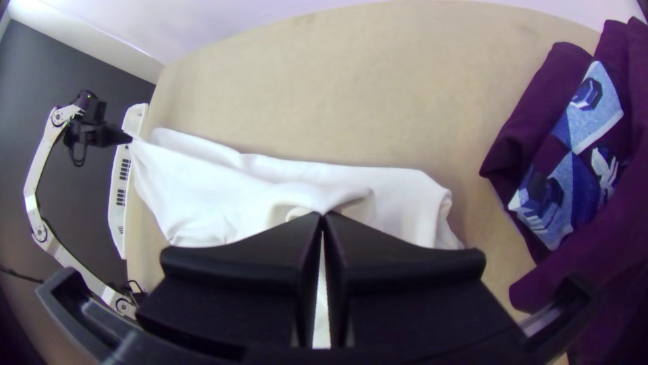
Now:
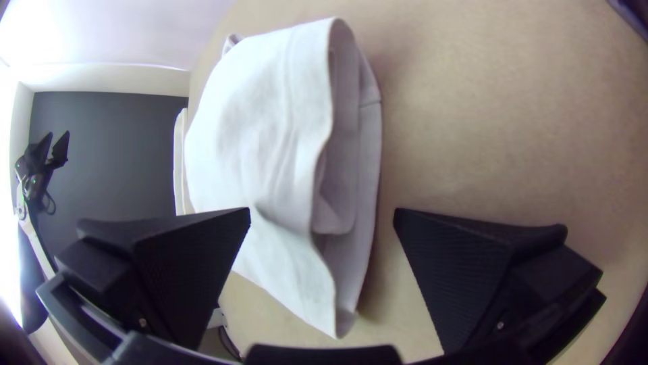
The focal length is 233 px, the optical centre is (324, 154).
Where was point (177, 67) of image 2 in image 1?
[152, 56]
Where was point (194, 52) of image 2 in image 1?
[174, 50]
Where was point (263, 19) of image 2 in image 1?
[272, 102]
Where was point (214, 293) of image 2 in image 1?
on the gripper
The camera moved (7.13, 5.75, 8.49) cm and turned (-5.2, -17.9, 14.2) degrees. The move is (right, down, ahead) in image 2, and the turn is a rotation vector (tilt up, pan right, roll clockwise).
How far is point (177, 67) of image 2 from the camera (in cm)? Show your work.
In image 1: (152, 56)
Lens distortion: too large to triangulate
Depth ≈ 88.3 cm
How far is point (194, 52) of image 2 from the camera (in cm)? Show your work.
In image 1: (174, 50)
Lens distortion: too large to triangulate
Depth ≈ 76.2 cm
